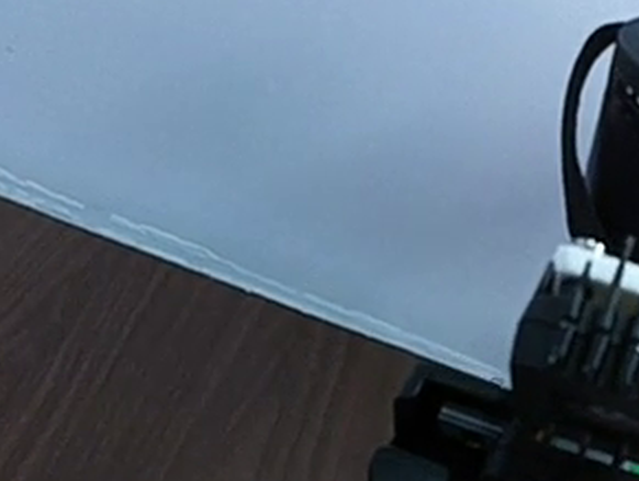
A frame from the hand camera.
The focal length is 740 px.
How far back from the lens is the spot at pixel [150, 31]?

~60.9 centimetres

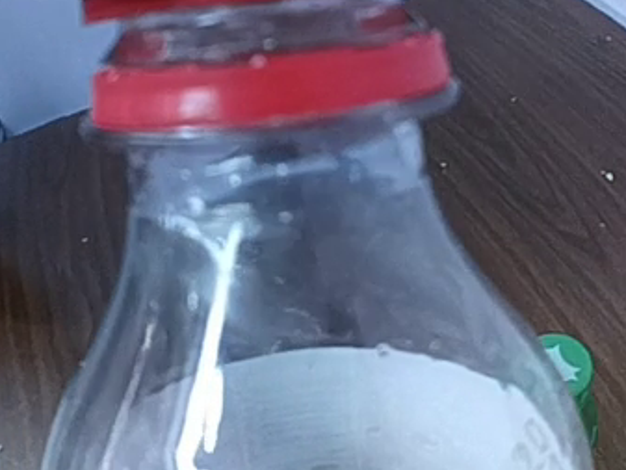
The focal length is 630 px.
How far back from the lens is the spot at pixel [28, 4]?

~63.1 centimetres

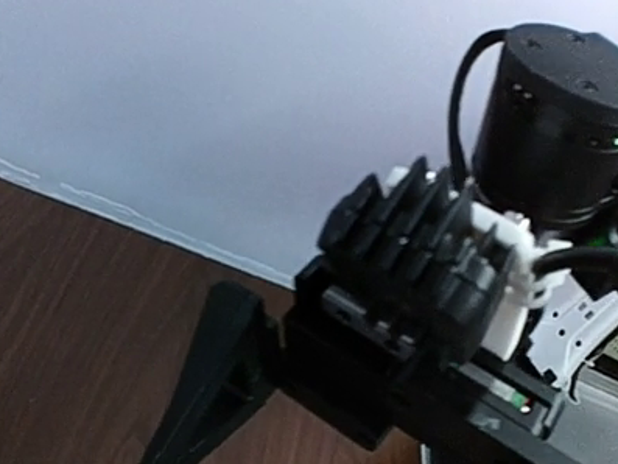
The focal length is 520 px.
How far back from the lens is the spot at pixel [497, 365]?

~15.5 centimetres

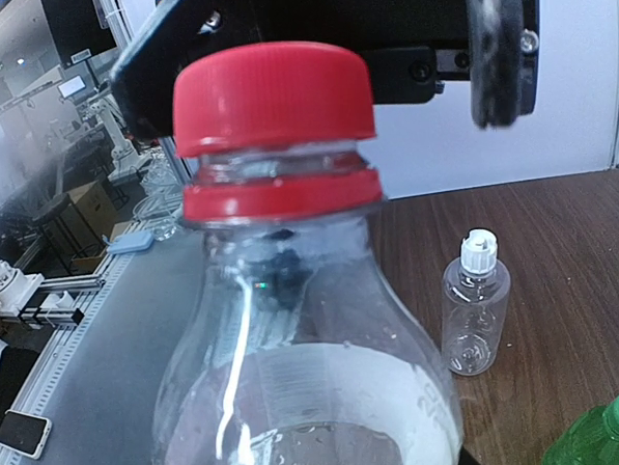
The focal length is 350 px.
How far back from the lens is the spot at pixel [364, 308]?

~6.3 centimetres

